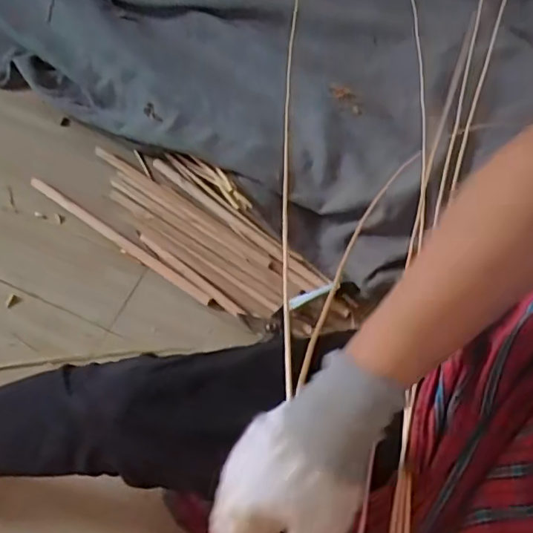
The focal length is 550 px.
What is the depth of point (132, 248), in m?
0.862
